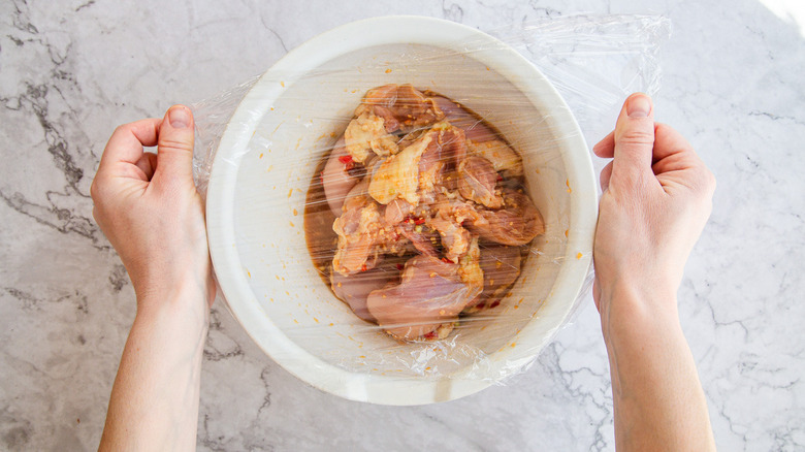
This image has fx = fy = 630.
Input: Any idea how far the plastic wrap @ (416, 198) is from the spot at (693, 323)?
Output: approx 28.8 cm
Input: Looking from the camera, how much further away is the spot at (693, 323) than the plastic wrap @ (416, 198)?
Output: by 12.1 cm
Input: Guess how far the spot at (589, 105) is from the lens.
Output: The spot at (589, 105) sits about 43.0 cm away.
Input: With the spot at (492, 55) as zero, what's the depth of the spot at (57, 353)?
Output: Roughly 15.3 cm farther from the camera.
